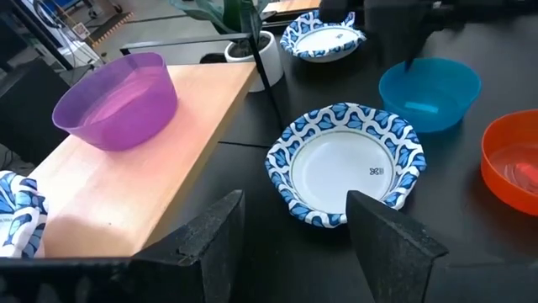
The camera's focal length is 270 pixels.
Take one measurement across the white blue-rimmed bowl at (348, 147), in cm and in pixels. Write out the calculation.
Real span: about 17.3 cm
Opposite edges: (273, 183), (419, 141)
Span in pixels = sqrt((419 - 273)^2 + (183 - 141)^2) = 152 px
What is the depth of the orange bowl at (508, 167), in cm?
29.7
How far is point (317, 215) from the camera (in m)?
0.28
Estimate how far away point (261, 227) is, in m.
0.34
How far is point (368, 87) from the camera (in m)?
0.45
